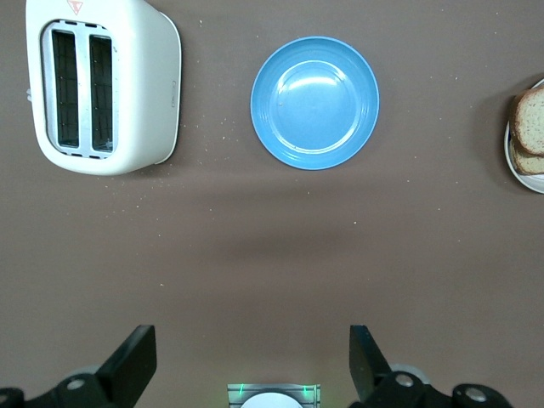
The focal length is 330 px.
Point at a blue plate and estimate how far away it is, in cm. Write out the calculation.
Location: (315, 101)
Edges: (314, 36), (314, 169)
Size in pixels = 169 - 36 = 133 px
Real size ~ 19.8 cm
Depth = focal length * real size / size in pixels = 330 * 19.8 / 133 = 49.1 cm
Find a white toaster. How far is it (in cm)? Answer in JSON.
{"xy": [101, 80], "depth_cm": 40.2}
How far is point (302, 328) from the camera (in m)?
0.646
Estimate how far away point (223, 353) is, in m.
0.667
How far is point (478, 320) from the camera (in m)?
0.631
